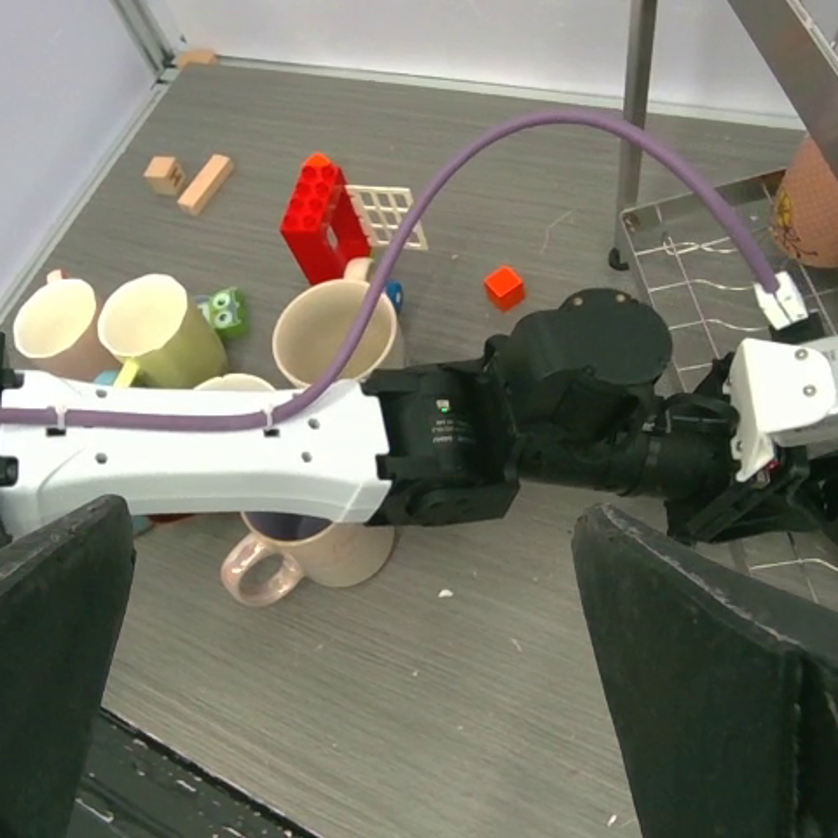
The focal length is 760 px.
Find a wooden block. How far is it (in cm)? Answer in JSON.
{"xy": [219, 166], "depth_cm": 84.2}
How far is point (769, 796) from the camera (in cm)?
7.9
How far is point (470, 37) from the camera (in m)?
0.790
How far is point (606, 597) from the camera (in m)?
0.130
